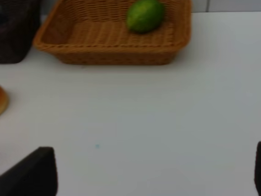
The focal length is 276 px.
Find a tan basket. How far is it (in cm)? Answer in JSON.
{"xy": [92, 36], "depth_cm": 62.1}
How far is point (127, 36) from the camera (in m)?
0.61
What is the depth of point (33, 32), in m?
0.60
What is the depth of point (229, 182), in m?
0.37
